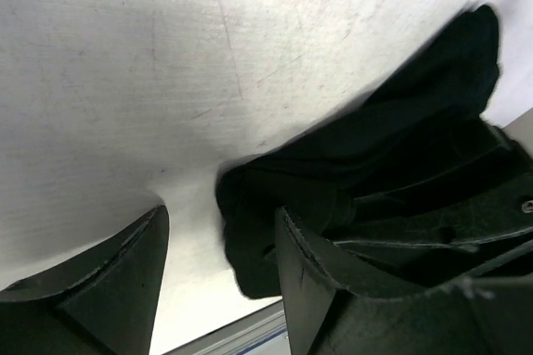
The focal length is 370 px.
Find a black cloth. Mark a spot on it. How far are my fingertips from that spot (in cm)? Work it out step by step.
Where the fingertips would meet: pixel (221, 212), depth ≈ 14.9 cm
Black cloth: pixel (441, 91), depth ≈ 17.8 cm
Ahead = object depth - fingertip depth = 17.8 - 14.9 = 2.9 cm
Right of the fingertips ≈ 10.7 cm
Down from the fingertips ≈ -5.6 cm
Total distance = √(ahead² + right² + down²) = √(2.9² + 10.7² + (-5.6)²) = 12.4 cm
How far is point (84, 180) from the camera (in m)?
0.118
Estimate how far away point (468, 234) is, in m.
0.158
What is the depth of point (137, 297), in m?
0.103
